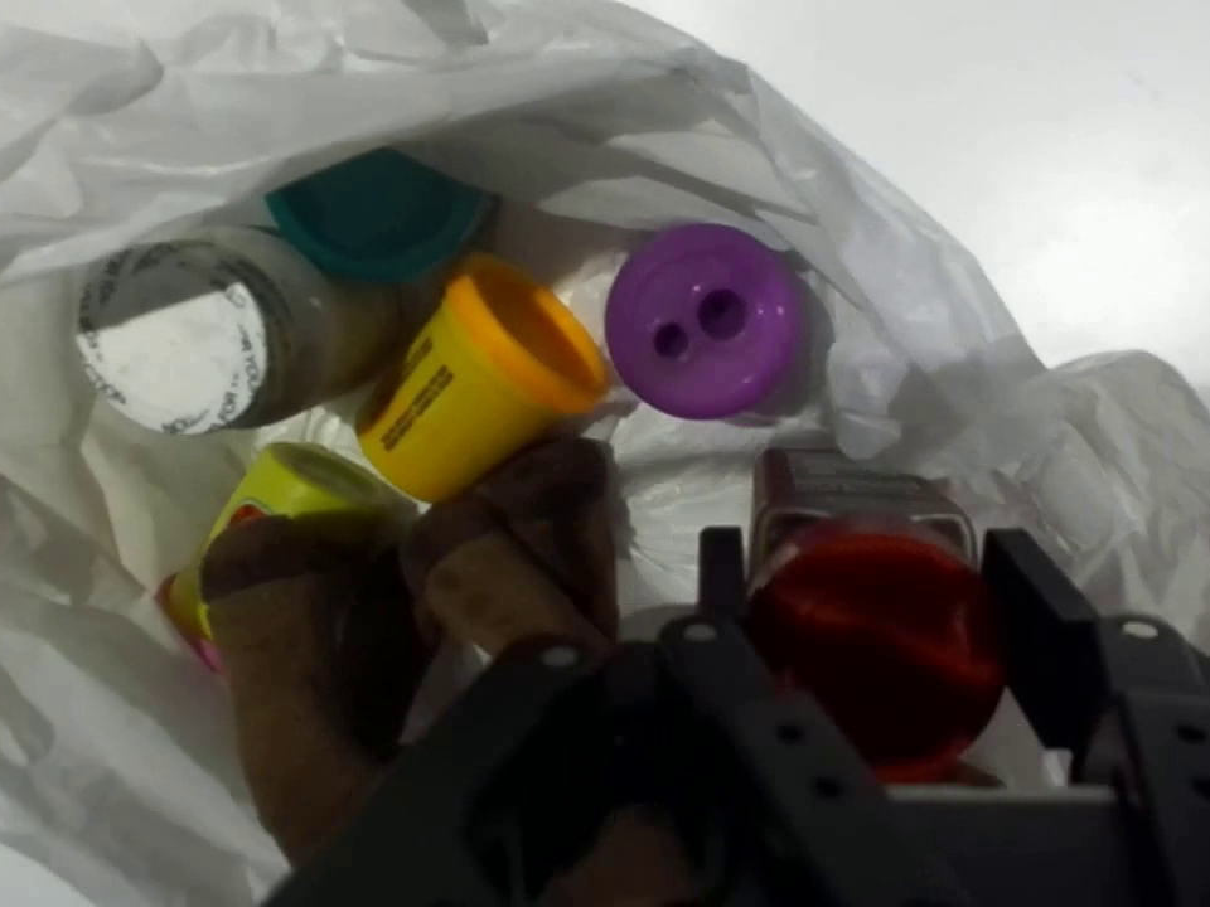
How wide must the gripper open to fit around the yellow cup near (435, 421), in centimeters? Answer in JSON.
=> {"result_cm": 4.1}
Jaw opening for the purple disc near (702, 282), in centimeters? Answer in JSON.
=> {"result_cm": 4.6}
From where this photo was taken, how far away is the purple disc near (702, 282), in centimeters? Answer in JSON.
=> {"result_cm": 20.7}
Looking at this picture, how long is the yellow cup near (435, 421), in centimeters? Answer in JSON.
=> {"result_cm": 6.6}
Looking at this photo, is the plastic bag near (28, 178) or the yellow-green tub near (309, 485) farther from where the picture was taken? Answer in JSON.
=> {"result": "yellow-green tub"}
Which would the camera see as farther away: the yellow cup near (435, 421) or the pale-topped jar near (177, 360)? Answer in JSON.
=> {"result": "yellow cup"}
